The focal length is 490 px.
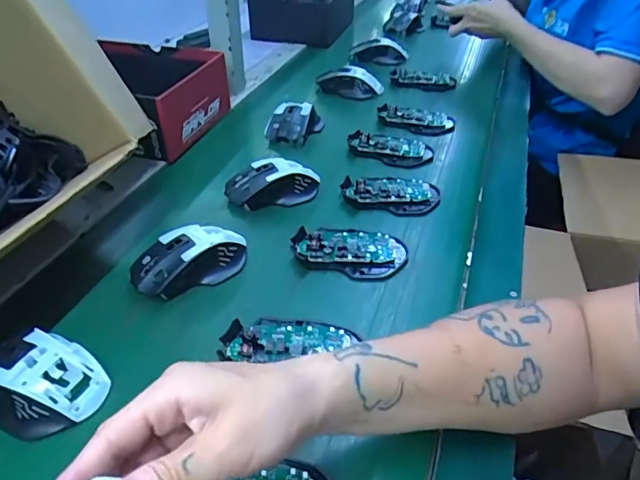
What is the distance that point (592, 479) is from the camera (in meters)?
0.598

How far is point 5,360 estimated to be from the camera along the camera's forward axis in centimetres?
35.9

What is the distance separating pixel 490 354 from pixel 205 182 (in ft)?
1.547

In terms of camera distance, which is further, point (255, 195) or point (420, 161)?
point (420, 161)

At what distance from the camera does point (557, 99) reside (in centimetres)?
93.6

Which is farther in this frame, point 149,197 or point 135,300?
point 149,197

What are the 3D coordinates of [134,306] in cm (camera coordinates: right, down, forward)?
(-16.9, 6.0, 44.5)

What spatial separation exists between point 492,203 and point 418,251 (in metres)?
0.151

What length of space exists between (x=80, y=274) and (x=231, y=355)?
230 millimetres

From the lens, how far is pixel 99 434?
244mm

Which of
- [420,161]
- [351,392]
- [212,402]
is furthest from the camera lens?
[420,161]

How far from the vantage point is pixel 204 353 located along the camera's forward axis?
0.414m

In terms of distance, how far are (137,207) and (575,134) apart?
0.802 m

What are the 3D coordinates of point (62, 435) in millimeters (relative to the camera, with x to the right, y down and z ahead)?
(-185, 140, 351)

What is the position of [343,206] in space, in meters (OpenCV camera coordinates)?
(0.028, -0.039, 0.580)

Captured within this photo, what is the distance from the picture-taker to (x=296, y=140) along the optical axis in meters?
0.686

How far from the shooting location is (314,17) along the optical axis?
1.077 metres

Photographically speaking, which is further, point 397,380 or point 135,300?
point 135,300

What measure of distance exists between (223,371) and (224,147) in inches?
20.96

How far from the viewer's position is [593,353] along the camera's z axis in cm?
32.8

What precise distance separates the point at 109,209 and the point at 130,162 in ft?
0.385

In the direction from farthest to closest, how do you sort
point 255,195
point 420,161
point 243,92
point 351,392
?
1. point 243,92
2. point 420,161
3. point 255,195
4. point 351,392

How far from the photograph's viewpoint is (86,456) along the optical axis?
0.239 m
